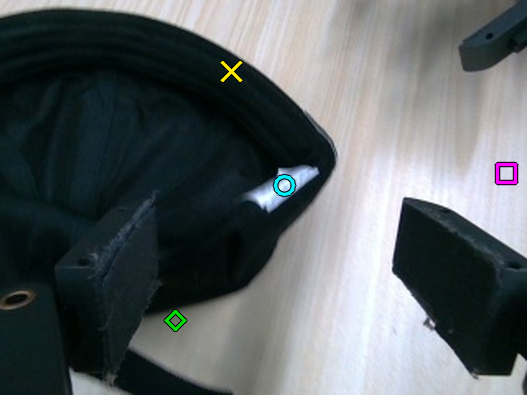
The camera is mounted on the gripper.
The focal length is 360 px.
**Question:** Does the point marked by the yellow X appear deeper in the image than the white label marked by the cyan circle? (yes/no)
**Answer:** yes

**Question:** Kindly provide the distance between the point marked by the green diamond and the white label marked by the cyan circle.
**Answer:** roughly 9.3 centimetres

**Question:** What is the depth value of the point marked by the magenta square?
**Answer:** roughly 21.7 centimetres

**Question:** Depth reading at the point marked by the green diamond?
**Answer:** roughly 18.0 centimetres

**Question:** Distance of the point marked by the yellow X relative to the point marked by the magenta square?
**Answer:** roughly 17.1 centimetres

